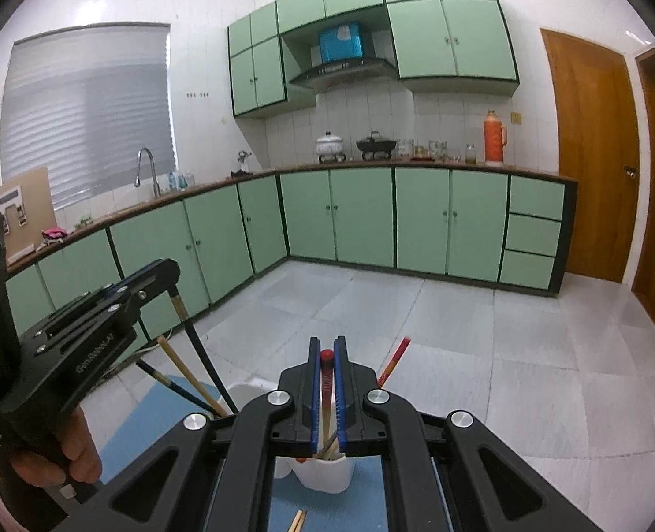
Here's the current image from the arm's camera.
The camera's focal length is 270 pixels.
> From where this photo was taken, how far away is the spot at (489,322)?
1.24m
> From the viewpoint of this shot, is the spot at (344,94) under 0.9m away?
no
> How far off is the spot at (362,64) from whoever took this picture?
1.43m
> Calculate the distance from the spot at (180,216) to the spot at (489,322).
1.79m
> depth from camera for the spot at (180,216)
1.35m
